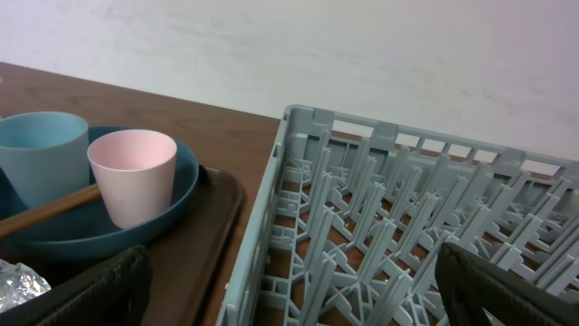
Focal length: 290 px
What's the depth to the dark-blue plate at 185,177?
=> 0.334 metres.
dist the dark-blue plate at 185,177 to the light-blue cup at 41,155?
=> 0.130 metres.
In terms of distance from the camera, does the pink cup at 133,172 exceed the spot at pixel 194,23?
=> No.
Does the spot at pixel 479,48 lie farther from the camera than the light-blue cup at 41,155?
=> Yes.
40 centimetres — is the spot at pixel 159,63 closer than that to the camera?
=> No.
